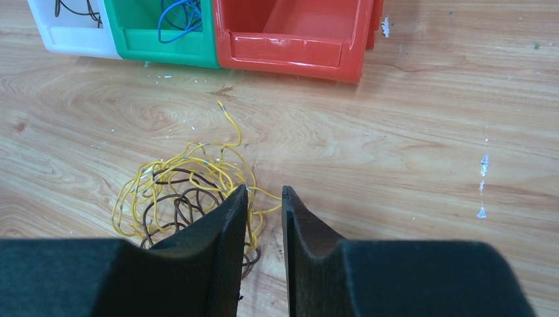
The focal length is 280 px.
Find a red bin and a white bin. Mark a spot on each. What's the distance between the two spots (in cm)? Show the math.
Red bin: at (303, 37), depth: about 20.9 cm
White bin: at (72, 36), depth: about 30.6 cm
Gap across the image: about 24.7 cm
Depth gap = 30.6 - 20.9 = 9.7 cm
Distance = sqrt(gap across the image^2 + depth gap^2) = sqrt(24.7^2 + 9.7^2) = 26.5 cm
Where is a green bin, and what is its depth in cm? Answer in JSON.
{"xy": [134, 14], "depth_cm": 28.2}
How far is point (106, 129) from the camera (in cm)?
29.3
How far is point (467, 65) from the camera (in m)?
0.21
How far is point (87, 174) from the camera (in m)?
0.28
